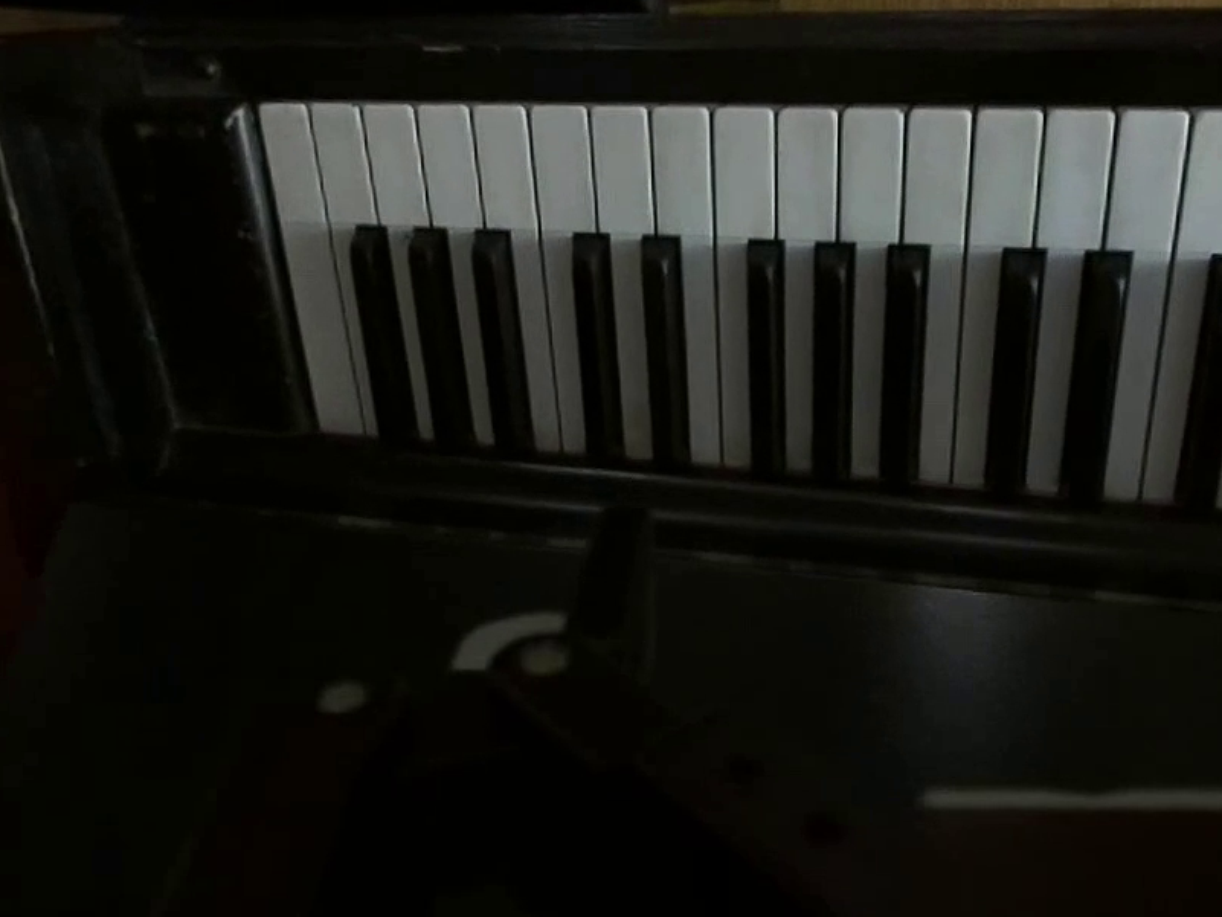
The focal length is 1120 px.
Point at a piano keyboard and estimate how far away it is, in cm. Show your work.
Position in the image: (1207, 310)
Opposite edges: (980, 488), (983, 109)
Size in the image = sqrt((983 - 980)**2 + (488 - 109)**2) = 379 px
True size ~ 14.4 cm
Depth = focal length * true size / size in the image = 1120 * 14.4 / 379 = 42.6 cm
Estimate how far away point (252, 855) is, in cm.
8.8
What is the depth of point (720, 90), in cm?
42.0
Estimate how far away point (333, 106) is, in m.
0.440
